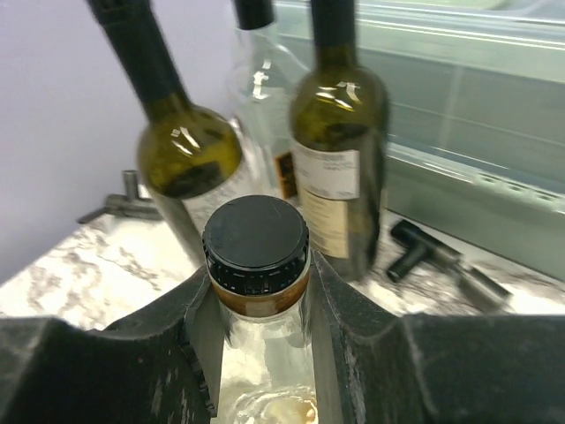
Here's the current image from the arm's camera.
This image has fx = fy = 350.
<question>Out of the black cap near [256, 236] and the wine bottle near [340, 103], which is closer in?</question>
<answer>The black cap, by the look of it.</answer>
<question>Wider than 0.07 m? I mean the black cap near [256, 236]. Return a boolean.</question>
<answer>False</answer>
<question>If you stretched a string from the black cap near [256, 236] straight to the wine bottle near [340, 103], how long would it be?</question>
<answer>About 14.8 cm apart.</answer>
